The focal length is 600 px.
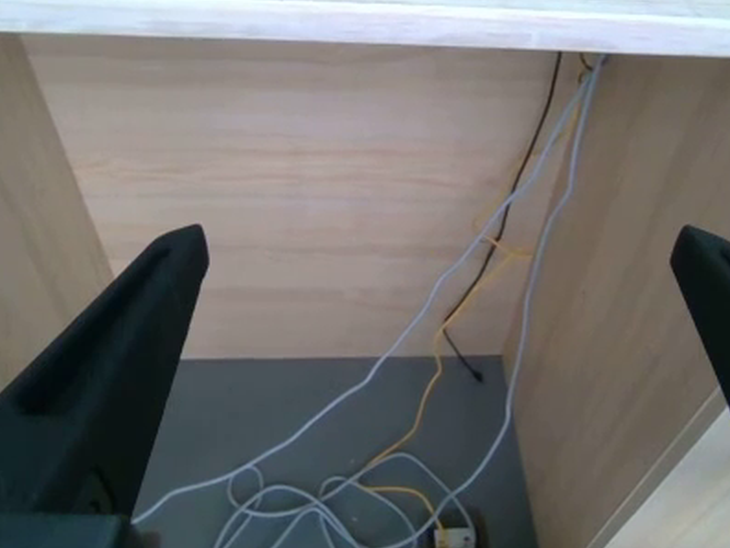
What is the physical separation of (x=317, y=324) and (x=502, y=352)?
0.382 m

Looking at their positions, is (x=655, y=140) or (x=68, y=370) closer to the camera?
(x=68, y=370)

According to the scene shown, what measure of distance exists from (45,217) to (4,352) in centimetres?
19.9

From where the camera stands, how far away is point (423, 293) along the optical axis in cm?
113.4

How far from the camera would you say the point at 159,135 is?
34.92 inches

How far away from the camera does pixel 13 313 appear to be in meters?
0.751

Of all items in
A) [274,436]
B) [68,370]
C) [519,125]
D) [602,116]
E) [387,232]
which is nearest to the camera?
[68,370]

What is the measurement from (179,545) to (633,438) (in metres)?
0.753

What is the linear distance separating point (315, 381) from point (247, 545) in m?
0.315

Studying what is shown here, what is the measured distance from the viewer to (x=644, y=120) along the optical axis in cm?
67.3

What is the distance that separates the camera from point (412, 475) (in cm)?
111.7

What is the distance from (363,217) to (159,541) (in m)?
0.646

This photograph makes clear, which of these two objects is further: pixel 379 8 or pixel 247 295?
pixel 247 295

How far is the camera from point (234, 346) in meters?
1.244

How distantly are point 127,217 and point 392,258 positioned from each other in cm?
42.9

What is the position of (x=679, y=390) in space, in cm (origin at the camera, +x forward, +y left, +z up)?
(60.6, -31.6, -11.7)

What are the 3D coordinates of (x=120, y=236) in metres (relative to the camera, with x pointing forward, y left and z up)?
(1.027, 0.390, 0.060)

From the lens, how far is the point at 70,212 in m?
0.920

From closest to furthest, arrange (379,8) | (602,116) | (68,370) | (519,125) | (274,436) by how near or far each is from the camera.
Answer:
(68,370)
(379,8)
(602,116)
(519,125)
(274,436)

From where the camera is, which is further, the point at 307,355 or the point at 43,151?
the point at 307,355

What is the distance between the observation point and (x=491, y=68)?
814mm

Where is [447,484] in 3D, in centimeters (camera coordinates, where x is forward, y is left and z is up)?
(110.6, -15.1, -37.6)

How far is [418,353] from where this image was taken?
126.2 cm
